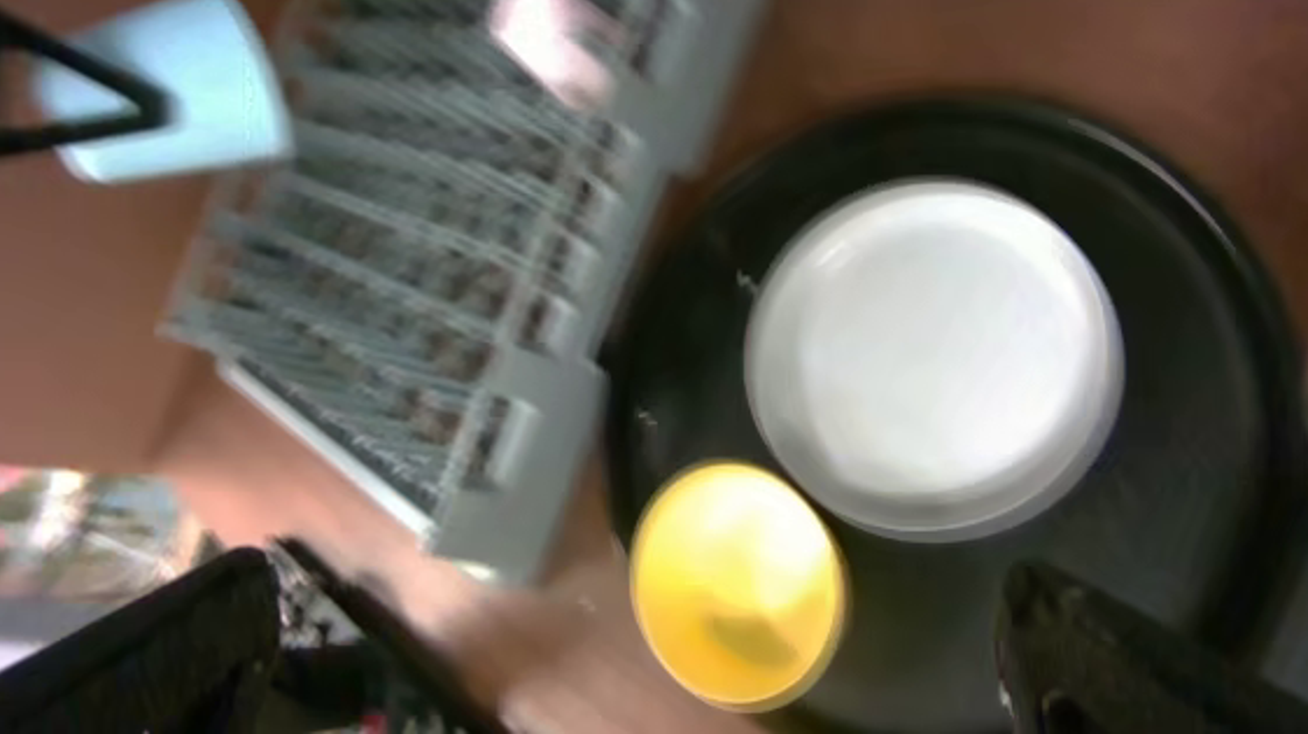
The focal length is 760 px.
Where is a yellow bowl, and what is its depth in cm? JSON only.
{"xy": [735, 567], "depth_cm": 44.6}
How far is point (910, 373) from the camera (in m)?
0.416
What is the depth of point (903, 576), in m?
0.394
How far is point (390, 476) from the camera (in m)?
0.623
